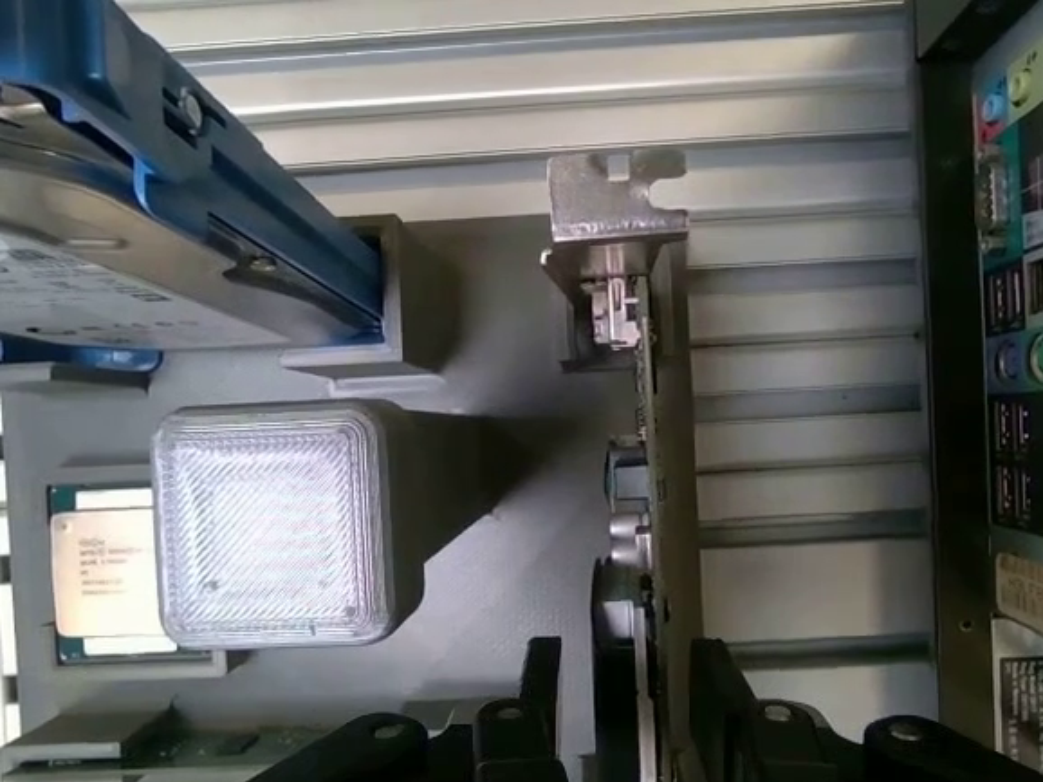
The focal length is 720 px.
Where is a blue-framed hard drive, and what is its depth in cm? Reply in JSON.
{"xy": [165, 237], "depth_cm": 10.9}
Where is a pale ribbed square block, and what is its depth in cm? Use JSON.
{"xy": [273, 524], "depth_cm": 8.3}
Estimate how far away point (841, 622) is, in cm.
22.5
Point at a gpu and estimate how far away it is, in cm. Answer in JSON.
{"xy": [654, 470], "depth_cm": 14.6}
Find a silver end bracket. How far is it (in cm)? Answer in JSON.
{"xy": [614, 197], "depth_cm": 9.9}
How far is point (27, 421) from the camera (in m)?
0.224
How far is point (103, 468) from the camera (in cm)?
21.7
